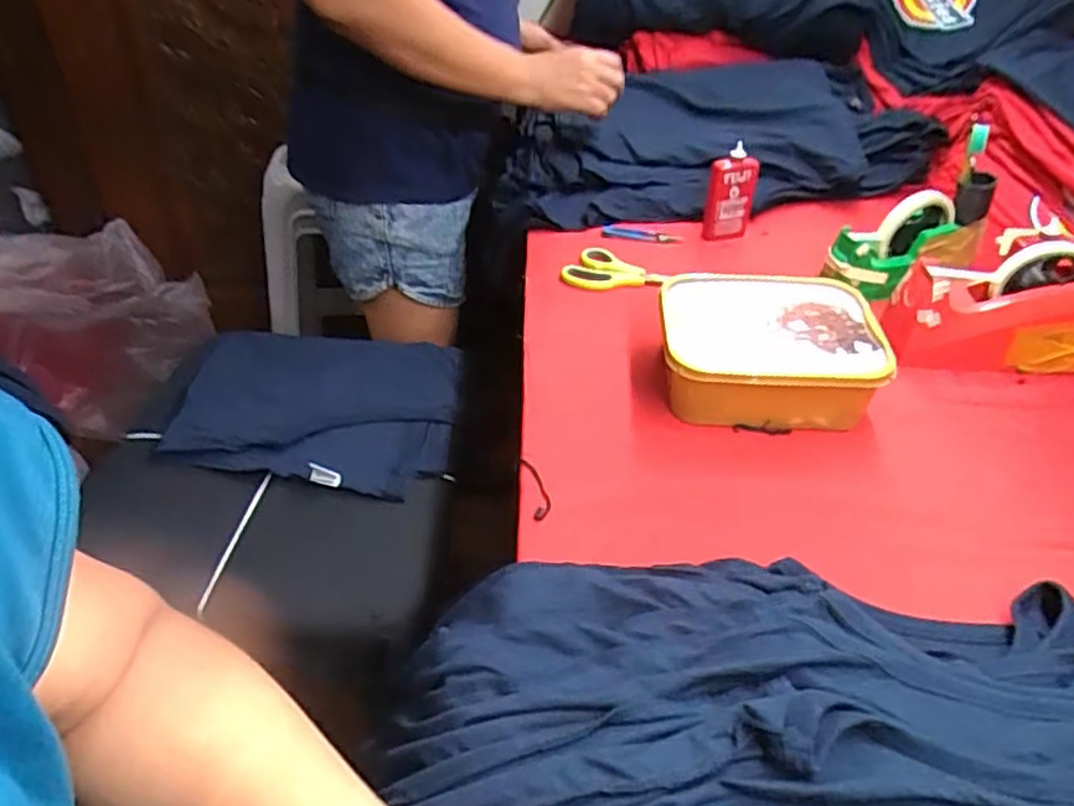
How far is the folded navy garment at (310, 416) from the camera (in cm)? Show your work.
Opposite edges: (179, 405), (452, 427)
Real size ≈ 33.9 cm
Size in pixels = √((452 - 179)² + (427 - 405)²) = 274 px
Focal length ≈ 720 px
Distance from the camera = focal length · real size / size in pixels = 720 · 33.9 / 274 = 89.1 cm
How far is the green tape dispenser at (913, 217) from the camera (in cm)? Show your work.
Opposite edges: (821, 276), (988, 141)
Real size ≈ 24.3 cm
Size in pixels = √((988 - 821)² + (276 - 141)²) = 215 px
Distance from the camera = focal length · real size / size in pixels = 720 · 24.3 / 215 = 81.4 cm
